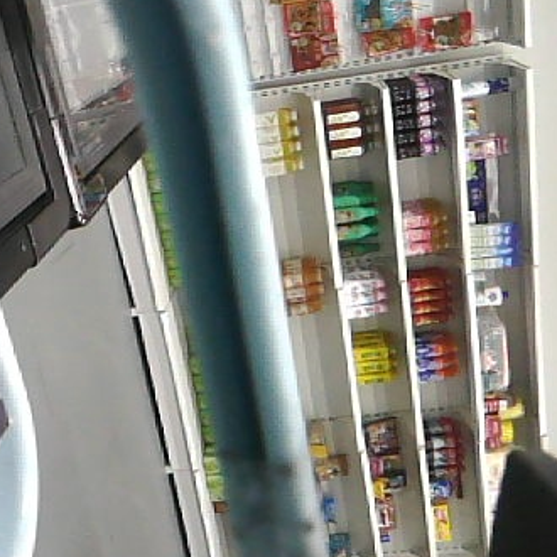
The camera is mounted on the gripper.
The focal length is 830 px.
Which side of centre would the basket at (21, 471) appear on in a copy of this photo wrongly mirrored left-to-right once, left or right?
right
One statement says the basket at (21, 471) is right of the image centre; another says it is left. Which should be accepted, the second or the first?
the second
